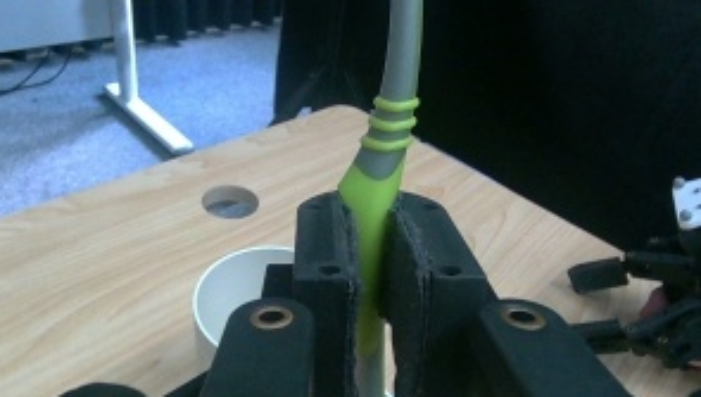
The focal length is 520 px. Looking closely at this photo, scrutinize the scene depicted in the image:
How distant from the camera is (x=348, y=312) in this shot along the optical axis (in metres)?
0.08

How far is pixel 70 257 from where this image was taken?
361 millimetres

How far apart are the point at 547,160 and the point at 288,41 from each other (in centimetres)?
81.3

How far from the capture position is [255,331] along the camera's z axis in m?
0.07

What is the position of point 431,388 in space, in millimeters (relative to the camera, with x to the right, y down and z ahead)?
(13, 30, 82)

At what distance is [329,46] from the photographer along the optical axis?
145.0 centimetres

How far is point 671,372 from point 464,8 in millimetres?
1119

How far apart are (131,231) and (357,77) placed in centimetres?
116.7

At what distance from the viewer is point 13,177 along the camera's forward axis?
135.2 cm

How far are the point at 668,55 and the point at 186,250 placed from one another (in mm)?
1082

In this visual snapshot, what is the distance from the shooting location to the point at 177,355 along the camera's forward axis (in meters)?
0.31

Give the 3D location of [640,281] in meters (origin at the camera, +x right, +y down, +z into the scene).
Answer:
(0.255, 0.074, 0.466)

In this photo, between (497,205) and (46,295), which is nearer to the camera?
(46,295)

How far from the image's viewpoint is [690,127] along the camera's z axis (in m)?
1.09

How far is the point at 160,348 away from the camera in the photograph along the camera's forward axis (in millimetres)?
316

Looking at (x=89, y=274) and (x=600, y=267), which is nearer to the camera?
(x=89, y=274)

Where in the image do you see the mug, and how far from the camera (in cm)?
[231,286], 25.9 cm

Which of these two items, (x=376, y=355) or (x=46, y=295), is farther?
(x=46, y=295)
